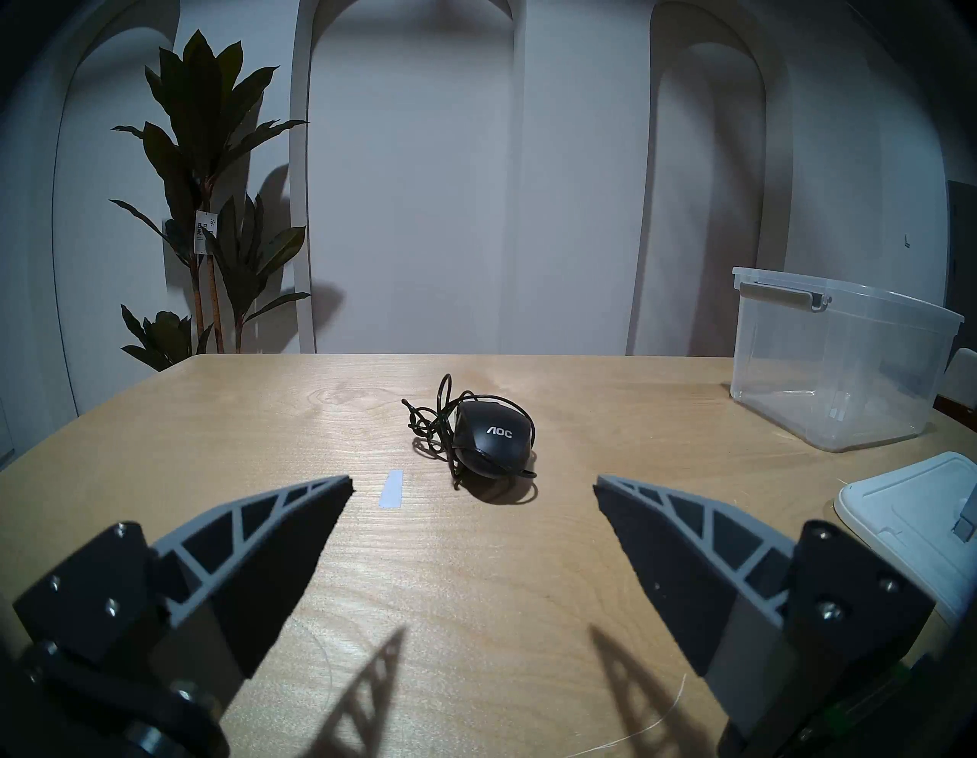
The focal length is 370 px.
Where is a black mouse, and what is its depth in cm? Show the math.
Position in the image: (493, 435)
Opposite edges: (452, 439), (532, 439)
Apparent size = 532 - 452 = 80 px
Physical size ≈ 5.4 cm
Distance = focal length × physical size / apparent size = 370 × 5.4 / 80 = 25.0 cm
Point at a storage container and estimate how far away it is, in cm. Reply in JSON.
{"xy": [839, 361], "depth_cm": 28.9}
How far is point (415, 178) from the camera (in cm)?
138.9
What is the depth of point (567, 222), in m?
1.343
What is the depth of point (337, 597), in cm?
16.4
